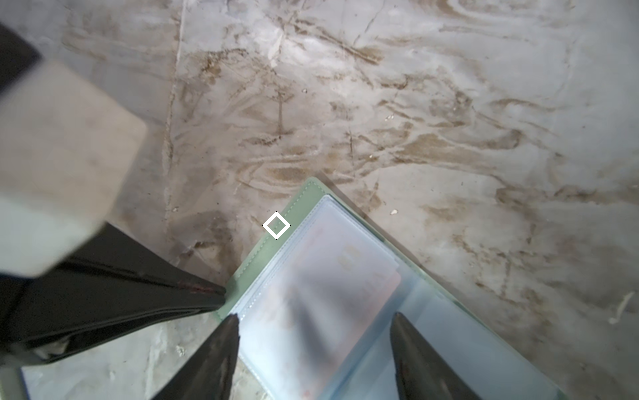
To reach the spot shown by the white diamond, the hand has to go left.
